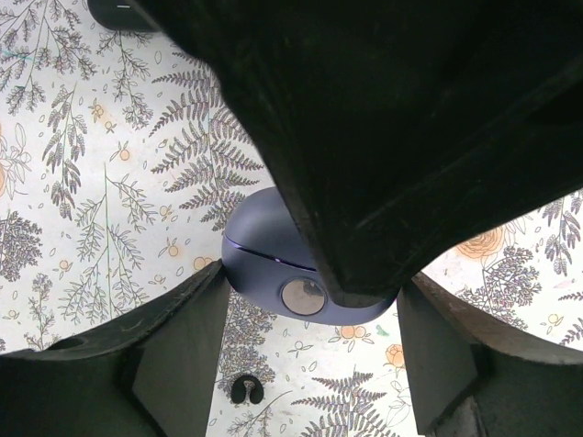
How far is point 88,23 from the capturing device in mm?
331

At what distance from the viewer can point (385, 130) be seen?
0.201ft

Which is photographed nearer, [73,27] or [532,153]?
[532,153]

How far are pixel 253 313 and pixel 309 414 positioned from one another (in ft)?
0.32

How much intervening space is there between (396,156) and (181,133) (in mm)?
287

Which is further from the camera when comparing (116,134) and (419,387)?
(116,134)

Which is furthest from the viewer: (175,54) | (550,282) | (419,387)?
(175,54)

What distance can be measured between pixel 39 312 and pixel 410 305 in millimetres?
345

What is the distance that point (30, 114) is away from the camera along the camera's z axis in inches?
13.44

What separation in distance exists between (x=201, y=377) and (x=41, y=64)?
0.34 meters

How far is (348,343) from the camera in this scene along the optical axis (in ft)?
1.04

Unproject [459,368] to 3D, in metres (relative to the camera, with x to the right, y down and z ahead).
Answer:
(0.035, 0.031, 0.079)

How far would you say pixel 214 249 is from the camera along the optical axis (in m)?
0.33

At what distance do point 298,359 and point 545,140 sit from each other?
0.966 ft

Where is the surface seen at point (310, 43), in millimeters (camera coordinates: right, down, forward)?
(2, -22, 49)

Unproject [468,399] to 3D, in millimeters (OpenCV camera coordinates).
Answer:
(35, 36, 74)

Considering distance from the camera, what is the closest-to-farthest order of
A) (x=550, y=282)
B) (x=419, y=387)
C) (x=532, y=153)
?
(x=532, y=153) < (x=419, y=387) < (x=550, y=282)

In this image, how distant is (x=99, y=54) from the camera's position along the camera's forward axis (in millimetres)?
331

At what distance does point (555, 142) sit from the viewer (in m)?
0.06

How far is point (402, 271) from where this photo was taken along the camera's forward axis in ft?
0.29

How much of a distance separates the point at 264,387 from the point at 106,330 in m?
0.27

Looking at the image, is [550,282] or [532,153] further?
[550,282]

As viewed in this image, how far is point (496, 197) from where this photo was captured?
70 mm
